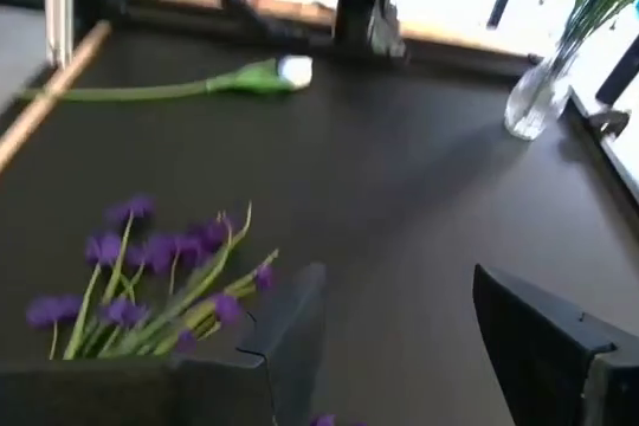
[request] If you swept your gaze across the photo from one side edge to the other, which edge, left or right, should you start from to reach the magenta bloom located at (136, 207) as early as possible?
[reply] left
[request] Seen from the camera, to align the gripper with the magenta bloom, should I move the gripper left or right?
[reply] left
